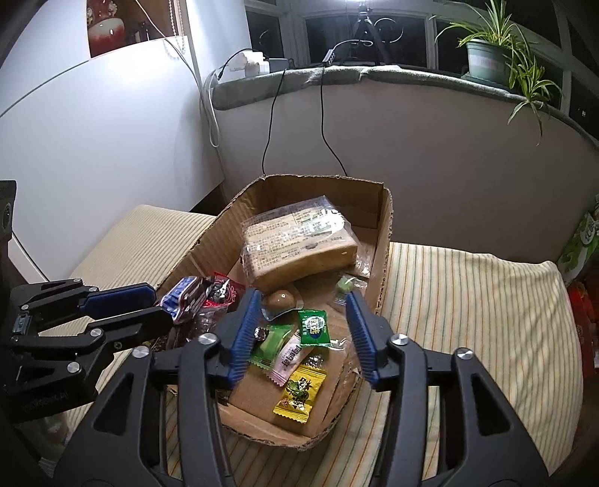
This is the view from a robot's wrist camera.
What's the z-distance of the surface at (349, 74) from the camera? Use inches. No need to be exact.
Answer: 15 inches
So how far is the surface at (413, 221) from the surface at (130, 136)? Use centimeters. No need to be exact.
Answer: 74 centimeters
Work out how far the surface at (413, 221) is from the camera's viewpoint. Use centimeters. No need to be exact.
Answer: 55 centimeters
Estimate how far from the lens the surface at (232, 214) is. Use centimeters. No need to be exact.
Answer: 26 centimeters
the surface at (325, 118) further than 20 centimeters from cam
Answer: yes
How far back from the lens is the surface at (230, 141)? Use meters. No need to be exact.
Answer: 0.61 meters
